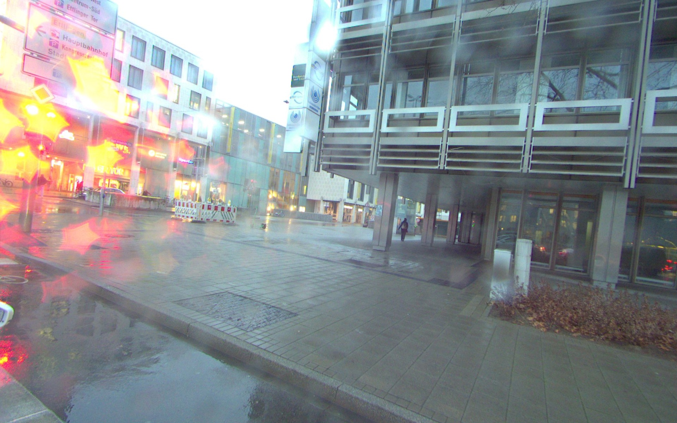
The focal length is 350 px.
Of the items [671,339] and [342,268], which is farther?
[342,268]

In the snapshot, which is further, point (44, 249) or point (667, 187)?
point (667, 187)

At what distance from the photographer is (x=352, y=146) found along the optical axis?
1450 centimetres

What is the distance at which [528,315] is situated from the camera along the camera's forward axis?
6317 millimetres

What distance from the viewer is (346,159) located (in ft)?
47.9

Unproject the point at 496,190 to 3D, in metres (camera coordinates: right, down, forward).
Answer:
(6.67, -1.24, 14.77)

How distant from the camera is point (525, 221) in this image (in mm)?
14224

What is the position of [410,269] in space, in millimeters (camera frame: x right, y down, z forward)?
(2111, 1396, 10401)

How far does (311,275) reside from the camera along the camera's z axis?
7563 millimetres

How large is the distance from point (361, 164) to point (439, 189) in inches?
257

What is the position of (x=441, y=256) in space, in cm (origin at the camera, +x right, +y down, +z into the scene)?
(427, 142, 1461)

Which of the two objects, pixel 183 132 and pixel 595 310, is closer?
pixel 595 310

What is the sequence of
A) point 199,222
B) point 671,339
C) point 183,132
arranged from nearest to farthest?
point 671,339 → point 199,222 → point 183,132

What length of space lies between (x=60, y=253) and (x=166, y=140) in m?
49.6

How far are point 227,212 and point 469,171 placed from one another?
13787mm

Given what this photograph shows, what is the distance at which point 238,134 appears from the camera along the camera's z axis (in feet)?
203

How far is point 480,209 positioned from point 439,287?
22943 millimetres

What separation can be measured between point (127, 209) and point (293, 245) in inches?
664

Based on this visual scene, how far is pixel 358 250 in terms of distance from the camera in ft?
45.1

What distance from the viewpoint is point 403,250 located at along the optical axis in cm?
1543

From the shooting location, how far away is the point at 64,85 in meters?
9.57

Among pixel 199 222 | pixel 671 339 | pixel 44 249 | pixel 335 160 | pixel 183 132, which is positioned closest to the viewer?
pixel 671 339

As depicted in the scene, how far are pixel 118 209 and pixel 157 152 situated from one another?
30.4 metres
